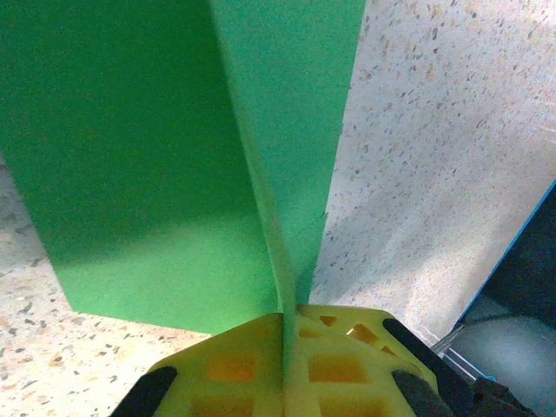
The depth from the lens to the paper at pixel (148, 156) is 8 centimetres.
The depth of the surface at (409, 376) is 6 centimetres.
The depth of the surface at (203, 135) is 9 centimetres.
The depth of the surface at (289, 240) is 14 centimetres.
